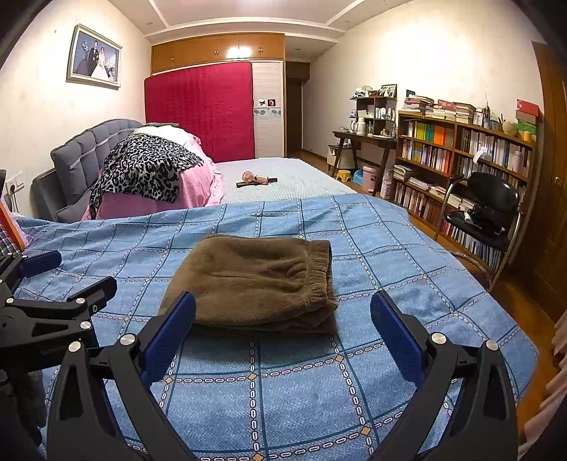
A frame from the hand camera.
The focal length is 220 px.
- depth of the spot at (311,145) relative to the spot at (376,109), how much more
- 2.81 meters
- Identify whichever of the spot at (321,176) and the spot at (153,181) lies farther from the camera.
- the spot at (321,176)
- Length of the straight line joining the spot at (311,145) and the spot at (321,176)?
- 3.81 meters
